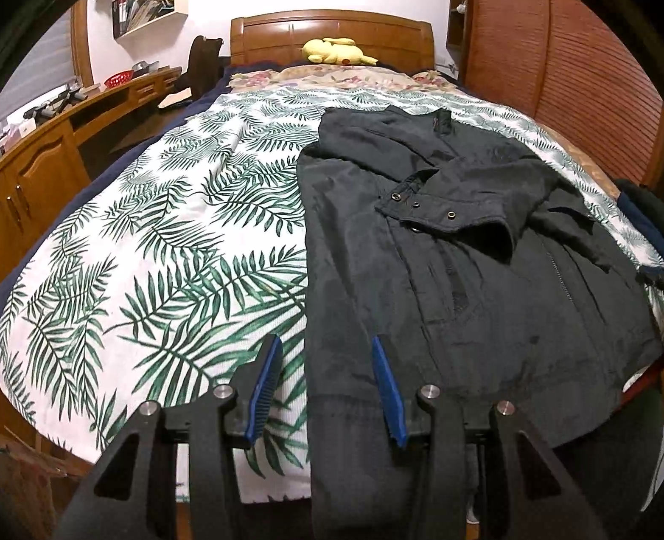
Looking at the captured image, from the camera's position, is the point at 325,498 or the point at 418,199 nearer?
the point at 325,498

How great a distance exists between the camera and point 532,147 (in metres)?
0.523

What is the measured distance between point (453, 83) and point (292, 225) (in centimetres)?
175.7

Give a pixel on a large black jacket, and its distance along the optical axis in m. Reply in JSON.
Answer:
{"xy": [437, 264], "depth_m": 0.182}

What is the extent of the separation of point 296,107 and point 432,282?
63.8 centimetres

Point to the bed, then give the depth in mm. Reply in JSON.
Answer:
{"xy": [161, 246], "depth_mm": 213}

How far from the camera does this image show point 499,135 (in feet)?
1.617

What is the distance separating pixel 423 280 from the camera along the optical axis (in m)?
0.167

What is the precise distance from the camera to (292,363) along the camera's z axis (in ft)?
0.416

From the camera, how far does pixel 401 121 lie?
0.477 m

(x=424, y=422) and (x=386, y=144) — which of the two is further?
(x=386, y=144)

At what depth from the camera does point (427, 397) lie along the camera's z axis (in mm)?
70

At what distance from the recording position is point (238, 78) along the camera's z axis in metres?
1.133

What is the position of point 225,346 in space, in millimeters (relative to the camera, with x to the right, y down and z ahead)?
(-61, 43, 135)

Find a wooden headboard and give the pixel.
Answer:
(331, 33)

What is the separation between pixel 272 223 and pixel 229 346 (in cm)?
14.4

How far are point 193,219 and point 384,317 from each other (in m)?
0.226

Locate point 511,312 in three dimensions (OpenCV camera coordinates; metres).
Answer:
(0.118, 0.027, 0.141)

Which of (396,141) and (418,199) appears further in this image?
(396,141)

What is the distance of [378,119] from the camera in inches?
18.29
